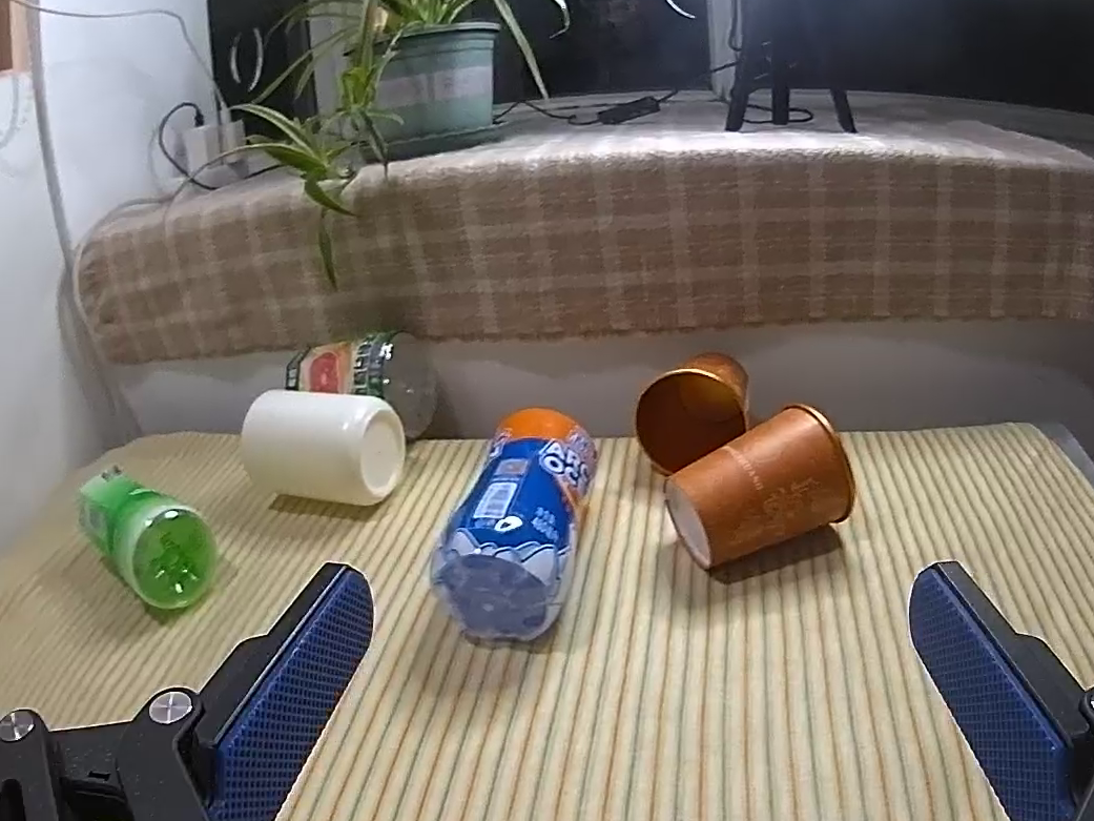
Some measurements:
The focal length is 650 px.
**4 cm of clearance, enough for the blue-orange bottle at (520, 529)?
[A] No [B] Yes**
A

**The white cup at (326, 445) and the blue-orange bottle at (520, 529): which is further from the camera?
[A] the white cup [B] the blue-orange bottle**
A

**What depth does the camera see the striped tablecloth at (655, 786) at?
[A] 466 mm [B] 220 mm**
B

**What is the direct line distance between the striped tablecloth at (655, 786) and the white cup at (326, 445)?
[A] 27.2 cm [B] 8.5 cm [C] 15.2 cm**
A

